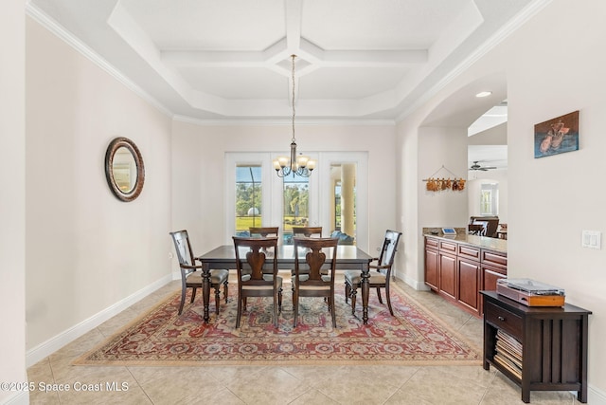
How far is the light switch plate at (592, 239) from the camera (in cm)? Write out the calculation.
Endpoints: (581, 239), (601, 239)
Physical span ≈ 13.2 cm
Span in pixels = 601 − 581 = 20 px
Focal length ≈ 300 px
Distance from the camera = focal length × physical span / span in pixels = 300 × 13.2 / 20 = 198.0 cm
